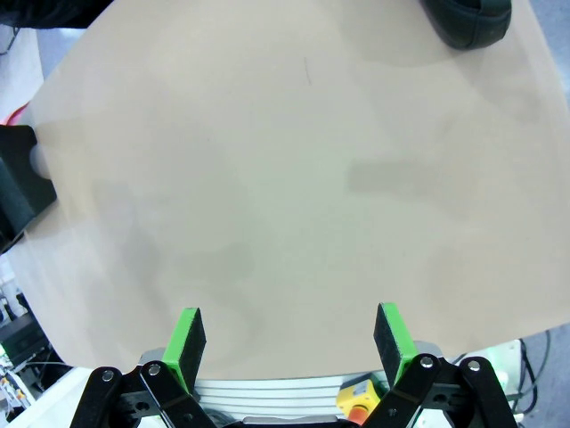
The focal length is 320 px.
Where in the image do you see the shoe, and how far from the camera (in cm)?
(466, 20), 17.5 cm

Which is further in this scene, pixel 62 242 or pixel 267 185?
pixel 62 242

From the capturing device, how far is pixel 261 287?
39.1 cm

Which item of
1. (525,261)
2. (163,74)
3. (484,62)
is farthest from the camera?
(163,74)

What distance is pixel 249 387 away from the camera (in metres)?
0.668

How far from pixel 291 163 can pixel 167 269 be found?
243mm

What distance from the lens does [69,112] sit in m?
0.418

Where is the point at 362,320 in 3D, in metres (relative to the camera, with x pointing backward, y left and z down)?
(-0.359, -0.090, 0.116)

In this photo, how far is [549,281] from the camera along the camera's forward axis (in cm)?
26.6

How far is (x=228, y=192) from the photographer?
36.3cm

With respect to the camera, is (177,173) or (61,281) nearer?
(177,173)

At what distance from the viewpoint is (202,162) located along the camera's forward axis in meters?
0.363

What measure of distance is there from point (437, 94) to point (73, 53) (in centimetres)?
51.1

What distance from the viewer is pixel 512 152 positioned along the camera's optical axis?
24.8 centimetres

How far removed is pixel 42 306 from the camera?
0.673 meters

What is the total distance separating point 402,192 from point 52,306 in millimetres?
812

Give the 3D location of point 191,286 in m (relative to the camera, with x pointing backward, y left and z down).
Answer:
(-0.432, 0.132, 0.091)

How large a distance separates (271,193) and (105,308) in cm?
43.0
